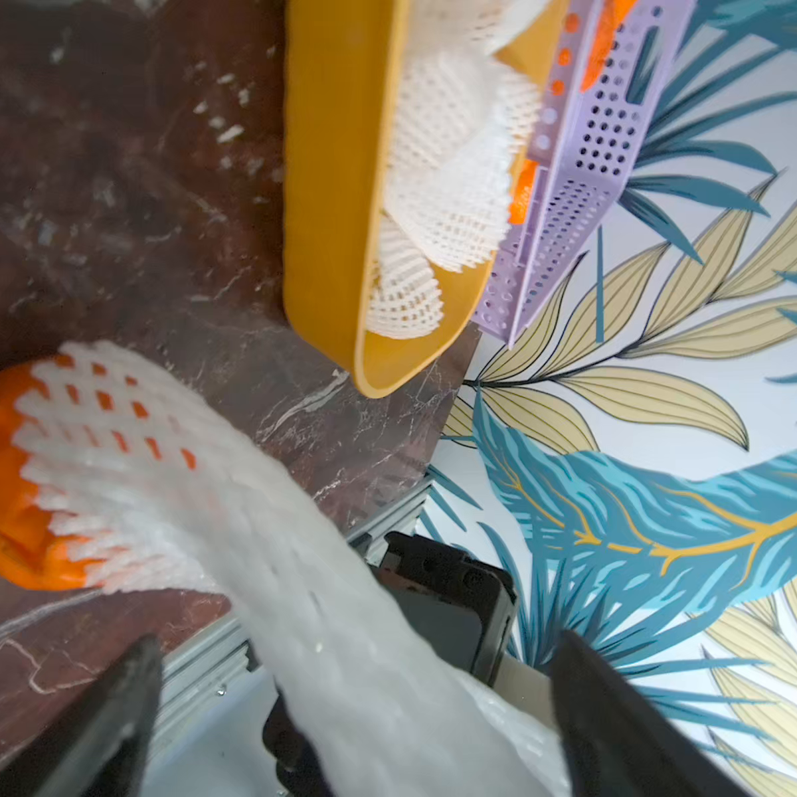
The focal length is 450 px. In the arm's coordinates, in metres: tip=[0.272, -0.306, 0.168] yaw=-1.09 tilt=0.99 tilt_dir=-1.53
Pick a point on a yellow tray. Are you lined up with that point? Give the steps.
Yellow tray: at (345, 37)
Spot straight below the gripper: (7, 358)
Gap right in the image: about 0.137 m
Gap up in the image: about 0.067 m
Image right, in the arm's axes = (cos(yaw), sin(yaw)) = (cos(-1.09), sin(-1.09)) = (0.462, -0.887)
Image up, in the arm's axes = (-sin(yaw), cos(yaw)) = (0.887, 0.462)
Move = gap right * image right + gap up * image up = 0.137 * (0.462, -0.887) + 0.067 * (0.887, 0.462) = (0.123, -0.091) m
Target = tip + move = (0.272, -0.306) + (0.123, -0.091) = (0.395, -0.397) m
Distance to move = sqrt(0.123^2 + (-0.091)^2) = 0.153 m
Lined up (within 0.02 m)? 0.153 >= 0.02, so no
